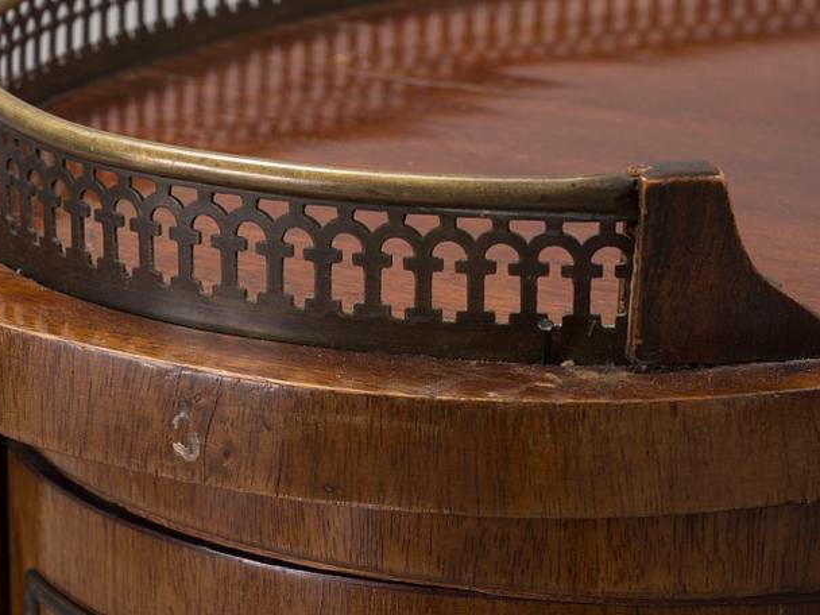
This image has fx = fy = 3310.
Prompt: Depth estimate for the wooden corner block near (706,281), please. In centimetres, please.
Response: Approximately 60.2 centimetres.

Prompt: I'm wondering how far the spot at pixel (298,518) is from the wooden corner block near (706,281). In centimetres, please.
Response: Approximately 9.0 centimetres.

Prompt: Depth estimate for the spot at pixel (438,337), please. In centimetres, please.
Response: Approximately 61.4 centimetres.

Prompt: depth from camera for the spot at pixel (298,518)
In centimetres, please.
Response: Approximately 62.8 centimetres.

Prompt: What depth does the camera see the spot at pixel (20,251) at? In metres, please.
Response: Approximately 0.657 metres.

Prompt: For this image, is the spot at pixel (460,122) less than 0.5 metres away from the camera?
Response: No.

